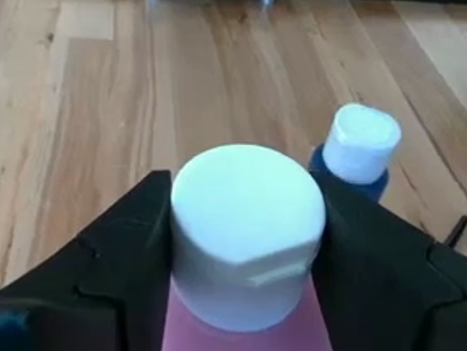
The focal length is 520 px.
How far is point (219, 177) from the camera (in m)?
0.094
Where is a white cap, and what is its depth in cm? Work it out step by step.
Location: (247, 200)
Opposite edges: (247, 145), (247, 330)
Span in pixels = 330 - 145 = 185 px
True span ~ 3.3 cm
Distance from the camera = focal length * true span / span in pixels = 520 * 3.3 / 185 = 9.3 cm
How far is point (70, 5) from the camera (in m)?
0.435
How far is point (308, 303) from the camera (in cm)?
9.9
